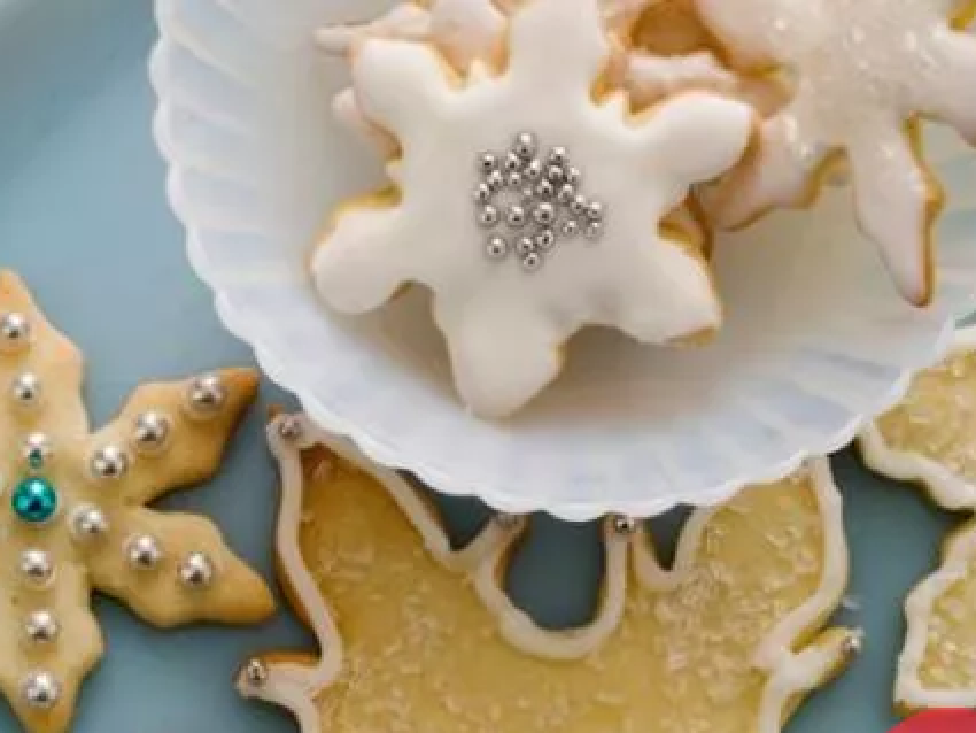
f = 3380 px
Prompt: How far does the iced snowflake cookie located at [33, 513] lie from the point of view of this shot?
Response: 51.8 centimetres

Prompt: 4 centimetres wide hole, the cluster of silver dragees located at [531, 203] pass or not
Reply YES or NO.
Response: YES

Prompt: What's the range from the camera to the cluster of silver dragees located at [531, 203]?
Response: 47.8 centimetres

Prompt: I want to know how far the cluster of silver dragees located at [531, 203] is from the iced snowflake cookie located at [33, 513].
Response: 9.5 centimetres

